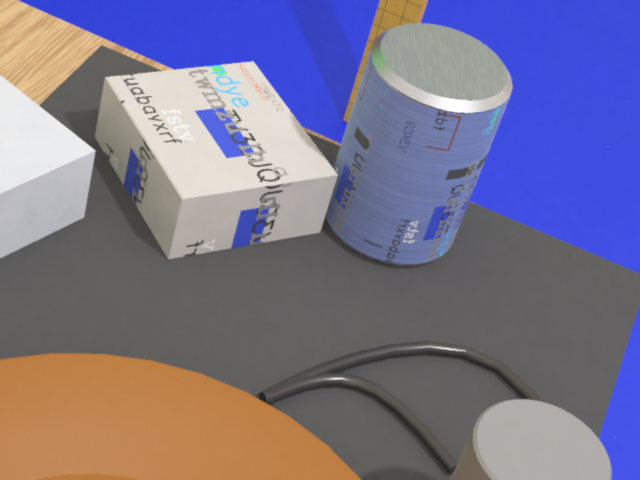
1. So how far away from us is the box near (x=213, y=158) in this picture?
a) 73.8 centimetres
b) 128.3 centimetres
a) 73.8 centimetres
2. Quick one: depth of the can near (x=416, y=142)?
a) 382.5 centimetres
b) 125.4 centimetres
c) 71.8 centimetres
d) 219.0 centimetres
c) 71.8 centimetres
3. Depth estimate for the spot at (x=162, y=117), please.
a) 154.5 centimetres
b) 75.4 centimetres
b) 75.4 centimetres
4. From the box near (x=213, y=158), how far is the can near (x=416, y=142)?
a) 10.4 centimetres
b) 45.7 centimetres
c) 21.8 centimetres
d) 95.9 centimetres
a) 10.4 centimetres
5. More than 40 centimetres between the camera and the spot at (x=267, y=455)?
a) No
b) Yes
b) Yes
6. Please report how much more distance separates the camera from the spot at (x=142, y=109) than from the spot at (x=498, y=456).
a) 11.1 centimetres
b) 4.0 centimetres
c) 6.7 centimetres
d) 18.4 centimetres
d) 18.4 centimetres
